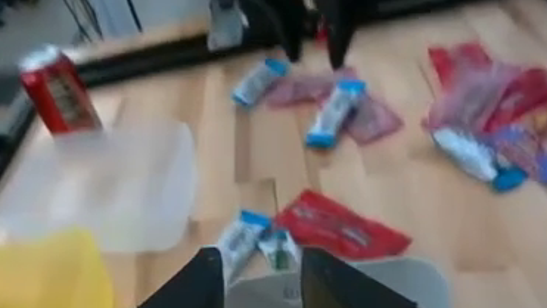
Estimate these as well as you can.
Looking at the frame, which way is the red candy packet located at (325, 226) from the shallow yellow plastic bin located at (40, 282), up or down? up
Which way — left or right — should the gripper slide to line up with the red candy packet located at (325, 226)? right
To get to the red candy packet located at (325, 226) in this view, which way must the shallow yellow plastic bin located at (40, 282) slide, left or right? right
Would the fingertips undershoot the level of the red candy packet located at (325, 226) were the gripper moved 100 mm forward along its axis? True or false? true
